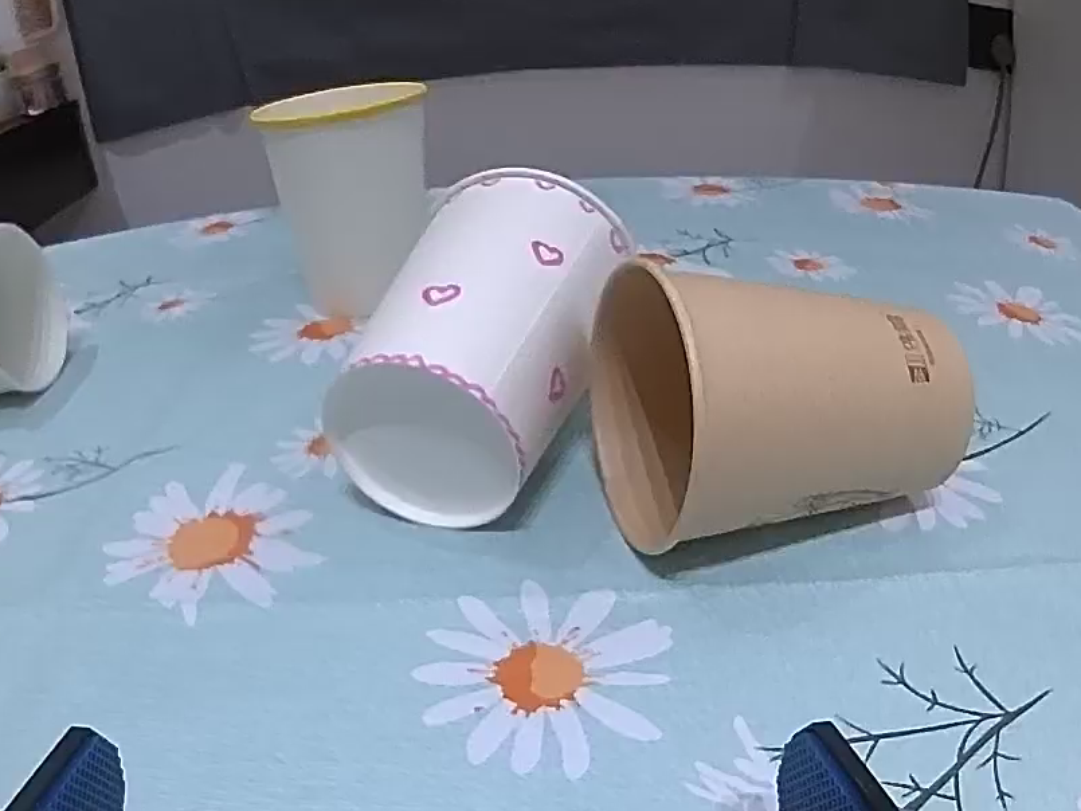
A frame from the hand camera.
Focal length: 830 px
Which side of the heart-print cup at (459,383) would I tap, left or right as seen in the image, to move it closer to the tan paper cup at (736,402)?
Left.
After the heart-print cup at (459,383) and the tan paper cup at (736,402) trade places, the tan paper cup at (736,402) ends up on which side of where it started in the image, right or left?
Left.
